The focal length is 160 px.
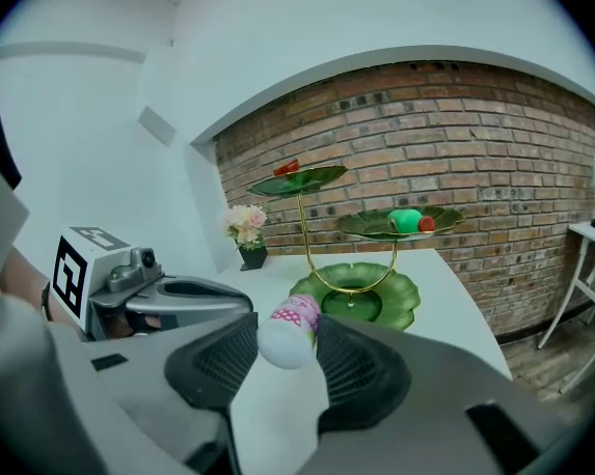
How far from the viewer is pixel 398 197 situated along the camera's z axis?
536mm

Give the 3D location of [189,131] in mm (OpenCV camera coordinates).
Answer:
(-553, -553, 621)

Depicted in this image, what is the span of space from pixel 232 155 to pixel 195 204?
1.076ft

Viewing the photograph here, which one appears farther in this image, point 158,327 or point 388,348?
point 158,327

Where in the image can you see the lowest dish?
(357, 288)

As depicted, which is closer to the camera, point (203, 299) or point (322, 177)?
point (203, 299)

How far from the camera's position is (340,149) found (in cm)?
56.2

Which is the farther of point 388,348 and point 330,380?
point 330,380

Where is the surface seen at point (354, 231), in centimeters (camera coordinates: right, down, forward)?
(8.3, -0.8, 22.1)

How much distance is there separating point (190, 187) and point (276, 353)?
854mm

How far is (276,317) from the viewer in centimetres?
9.4

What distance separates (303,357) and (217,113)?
2.776 feet

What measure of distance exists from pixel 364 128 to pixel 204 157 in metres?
0.809

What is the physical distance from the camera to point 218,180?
823 millimetres

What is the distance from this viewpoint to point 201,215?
73.0cm

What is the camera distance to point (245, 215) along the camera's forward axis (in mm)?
418

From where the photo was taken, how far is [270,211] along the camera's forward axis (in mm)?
769

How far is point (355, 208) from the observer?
613mm
